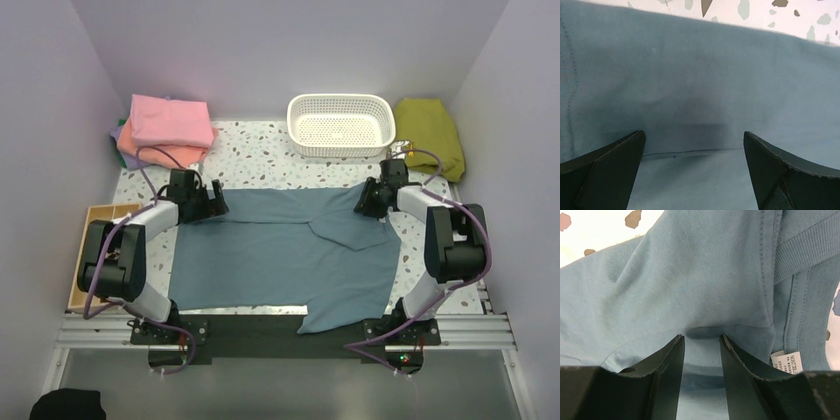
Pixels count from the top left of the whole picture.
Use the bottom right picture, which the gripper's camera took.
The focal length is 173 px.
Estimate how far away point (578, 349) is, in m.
0.230
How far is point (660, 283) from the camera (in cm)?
13.5
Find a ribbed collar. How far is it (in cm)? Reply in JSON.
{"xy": [805, 249], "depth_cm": 9.8}
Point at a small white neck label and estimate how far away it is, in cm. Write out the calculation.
Location: (787, 362)
Opposite edges: (773, 365), (800, 360)
Size in pixels = √((800 − 773)² + (365 − 360)²) = 27 px
Physical size ≈ 2.0 cm
Depth = focal length × physical size ÷ size in pixels = 173 × 2.0 ÷ 27 = 12.8 cm
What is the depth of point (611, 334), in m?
0.193
